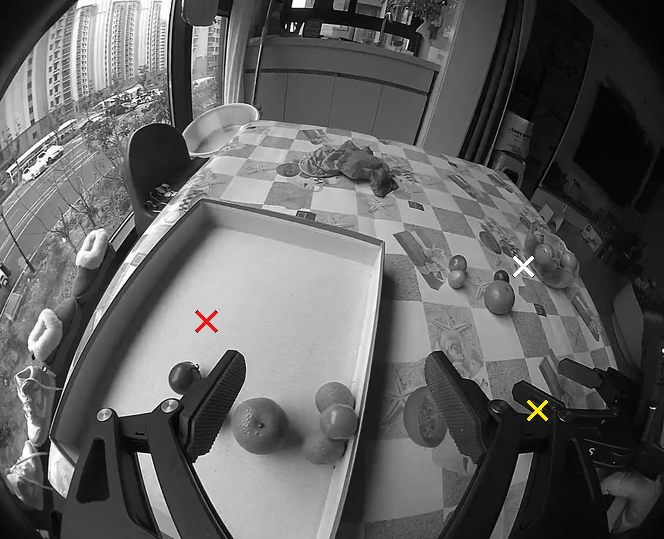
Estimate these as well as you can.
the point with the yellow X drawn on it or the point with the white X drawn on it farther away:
The point with the white X drawn on it
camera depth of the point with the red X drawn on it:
198 mm
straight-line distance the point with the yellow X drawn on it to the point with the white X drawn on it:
287 mm
